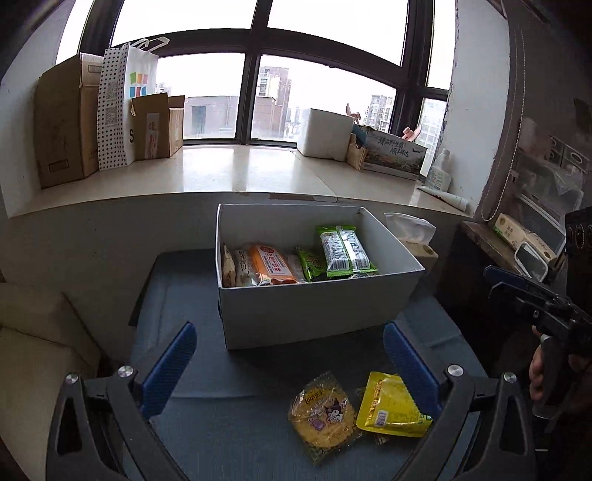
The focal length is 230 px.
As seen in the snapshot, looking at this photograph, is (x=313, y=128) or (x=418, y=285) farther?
(x=313, y=128)

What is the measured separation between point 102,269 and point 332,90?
106.2cm

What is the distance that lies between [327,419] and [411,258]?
0.863ft

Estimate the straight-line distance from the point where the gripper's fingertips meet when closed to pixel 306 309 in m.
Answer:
0.145

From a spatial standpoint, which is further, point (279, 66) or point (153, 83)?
point (279, 66)

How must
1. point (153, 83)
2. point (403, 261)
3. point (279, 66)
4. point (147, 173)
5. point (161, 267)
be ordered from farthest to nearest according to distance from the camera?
point (279, 66) → point (153, 83) → point (147, 173) → point (161, 267) → point (403, 261)

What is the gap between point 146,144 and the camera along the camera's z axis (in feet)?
1.772

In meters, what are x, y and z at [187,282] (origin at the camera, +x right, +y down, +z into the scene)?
(-0.189, 0.046, 0.378)

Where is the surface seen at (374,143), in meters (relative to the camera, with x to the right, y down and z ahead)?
(0.291, -0.397, 0.691)

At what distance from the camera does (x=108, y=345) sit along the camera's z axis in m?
0.577

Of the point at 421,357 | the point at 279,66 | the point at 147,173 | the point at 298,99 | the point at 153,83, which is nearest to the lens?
the point at 421,357

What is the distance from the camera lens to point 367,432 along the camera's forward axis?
20.9cm

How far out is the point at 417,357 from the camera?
76 millimetres

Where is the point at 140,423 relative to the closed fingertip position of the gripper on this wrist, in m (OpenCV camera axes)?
(-0.042, 0.012, -0.091)

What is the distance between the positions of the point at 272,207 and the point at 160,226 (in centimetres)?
23.1

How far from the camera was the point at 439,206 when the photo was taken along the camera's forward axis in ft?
1.937

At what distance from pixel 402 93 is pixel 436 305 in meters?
0.991

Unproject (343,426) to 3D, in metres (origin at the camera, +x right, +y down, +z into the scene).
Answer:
(0.059, 0.195, 0.204)

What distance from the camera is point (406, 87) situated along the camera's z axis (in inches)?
29.96

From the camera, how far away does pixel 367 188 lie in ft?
1.824

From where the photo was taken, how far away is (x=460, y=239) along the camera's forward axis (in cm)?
63.6

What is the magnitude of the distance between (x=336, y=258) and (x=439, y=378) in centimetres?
29.0

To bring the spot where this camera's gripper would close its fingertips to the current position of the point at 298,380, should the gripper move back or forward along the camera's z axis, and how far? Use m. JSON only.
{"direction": "forward", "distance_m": 0.137}

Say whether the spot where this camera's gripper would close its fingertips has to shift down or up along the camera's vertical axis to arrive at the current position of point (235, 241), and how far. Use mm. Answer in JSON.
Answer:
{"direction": "up", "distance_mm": 63}

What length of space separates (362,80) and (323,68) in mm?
196

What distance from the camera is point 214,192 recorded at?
39.4cm

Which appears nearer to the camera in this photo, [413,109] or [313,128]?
[313,128]
